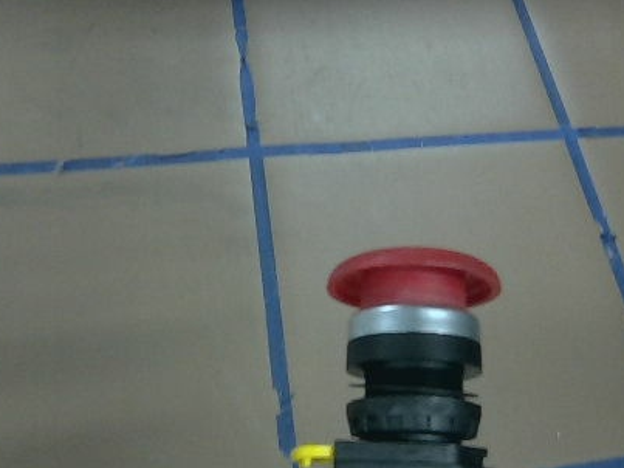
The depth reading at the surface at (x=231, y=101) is 21.4 in.
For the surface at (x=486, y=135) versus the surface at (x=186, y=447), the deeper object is the surface at (x=486, y=135).
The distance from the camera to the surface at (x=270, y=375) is 16.9 in.
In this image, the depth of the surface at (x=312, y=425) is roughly 16.3 in.
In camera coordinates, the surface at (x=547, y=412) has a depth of 16.7 in.
